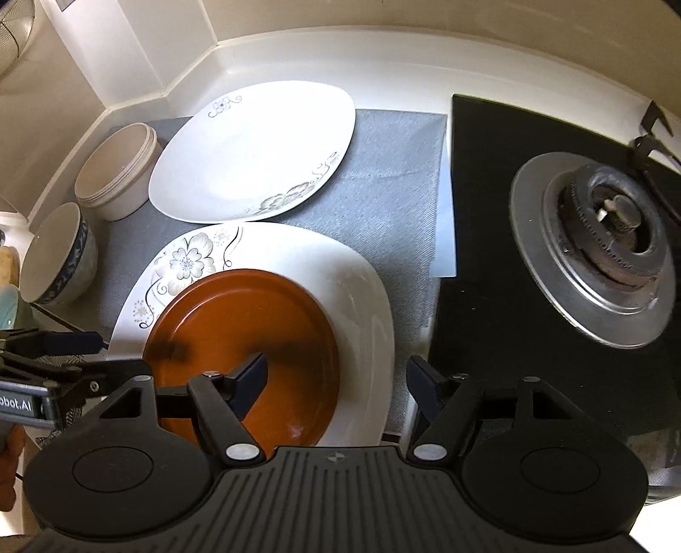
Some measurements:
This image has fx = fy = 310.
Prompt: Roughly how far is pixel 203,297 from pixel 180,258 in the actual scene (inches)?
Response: ~1.4in

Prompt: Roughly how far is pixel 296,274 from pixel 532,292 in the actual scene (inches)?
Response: ~6.6in

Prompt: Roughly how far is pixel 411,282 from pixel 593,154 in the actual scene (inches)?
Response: ~11.1in

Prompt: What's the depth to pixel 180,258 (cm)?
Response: ~18.9cm

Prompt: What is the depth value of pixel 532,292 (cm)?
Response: ~20.5cm

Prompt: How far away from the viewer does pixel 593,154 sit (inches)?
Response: ~10.0in

